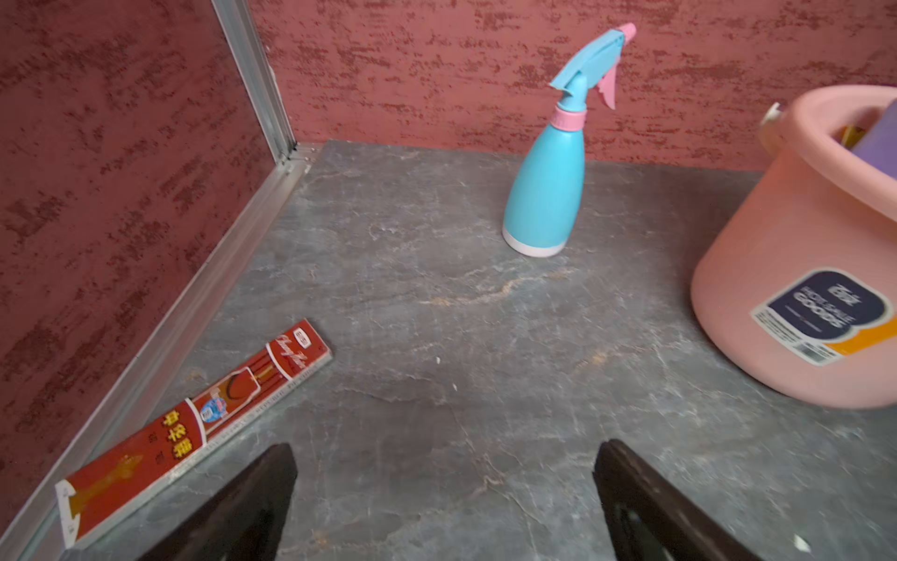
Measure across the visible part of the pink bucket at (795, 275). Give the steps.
Real size ≈ 22.4 cm
Opposite edges: (794, 102), (794, 397)
Size in pixels = 397 - 102 = 295 px
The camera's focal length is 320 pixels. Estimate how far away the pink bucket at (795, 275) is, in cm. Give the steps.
Distance = focal length * real size / size in pixels = 320 * 22.4 / 295 = 24.3 cm
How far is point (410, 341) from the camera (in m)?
0.32
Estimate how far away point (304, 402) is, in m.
0.28
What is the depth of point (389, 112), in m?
0.53
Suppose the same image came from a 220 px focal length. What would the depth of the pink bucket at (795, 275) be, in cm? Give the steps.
Distance = focal length * real size / size in pixels = 220 * 22.4 / 295 = 16.7 cm
